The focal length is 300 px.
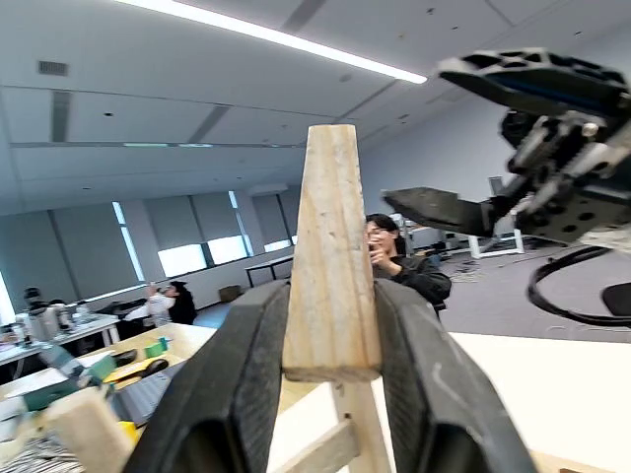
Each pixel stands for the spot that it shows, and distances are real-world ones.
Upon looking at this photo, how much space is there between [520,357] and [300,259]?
1.835 feet

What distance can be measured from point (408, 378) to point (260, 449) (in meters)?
0.035

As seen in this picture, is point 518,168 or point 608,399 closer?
point 518,168

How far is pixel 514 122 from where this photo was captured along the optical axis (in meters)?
0.191

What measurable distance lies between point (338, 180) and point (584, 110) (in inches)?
5.03

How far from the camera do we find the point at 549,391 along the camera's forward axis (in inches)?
16.36

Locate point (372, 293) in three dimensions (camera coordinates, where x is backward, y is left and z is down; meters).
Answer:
(-0.096, -0.015, 0.011)

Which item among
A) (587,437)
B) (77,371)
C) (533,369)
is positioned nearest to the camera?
(587,437)

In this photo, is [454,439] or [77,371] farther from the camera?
[77,371]

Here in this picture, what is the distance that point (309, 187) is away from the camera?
0.423ft

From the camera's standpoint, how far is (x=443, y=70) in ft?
0.484

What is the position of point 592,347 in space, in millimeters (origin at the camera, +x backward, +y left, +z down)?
(-491, -442, 145)

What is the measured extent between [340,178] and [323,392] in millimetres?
514

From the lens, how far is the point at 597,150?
0.146m

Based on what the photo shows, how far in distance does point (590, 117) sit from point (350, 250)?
0.150 meters

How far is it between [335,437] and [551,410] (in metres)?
0.334

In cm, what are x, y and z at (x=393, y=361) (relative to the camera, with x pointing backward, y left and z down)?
(-7.2, -1.7, 2.5)

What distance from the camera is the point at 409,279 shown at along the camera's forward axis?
1151 millimetres

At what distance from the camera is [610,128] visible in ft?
0.487

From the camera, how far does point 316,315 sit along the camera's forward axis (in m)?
0.094

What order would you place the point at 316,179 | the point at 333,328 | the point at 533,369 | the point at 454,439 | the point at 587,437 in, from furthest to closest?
the point at 533,369 → the point at 587,437 → the point at 316,179 → the point at 333,328 → the point at 454,439

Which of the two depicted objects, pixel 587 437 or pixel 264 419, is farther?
pixel 587 437

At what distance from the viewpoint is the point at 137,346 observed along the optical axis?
1.295 m
